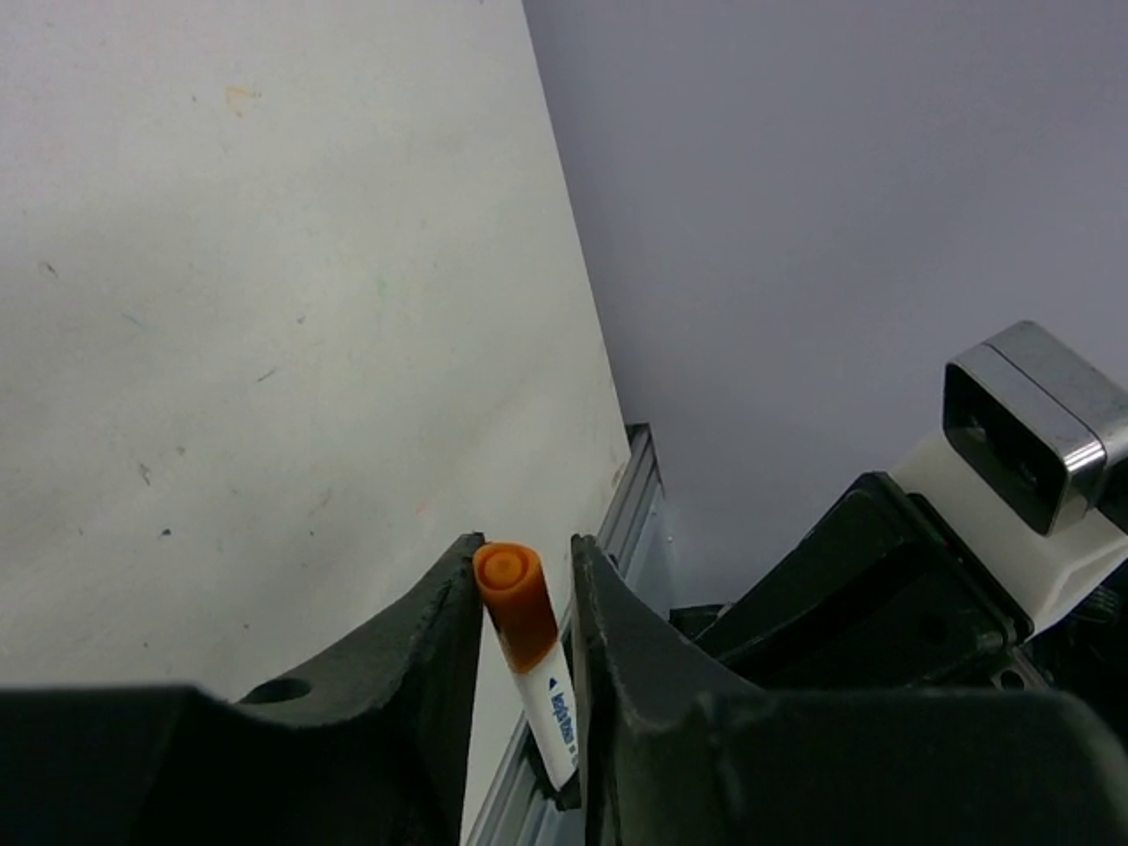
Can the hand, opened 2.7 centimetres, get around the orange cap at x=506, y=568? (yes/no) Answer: Yes
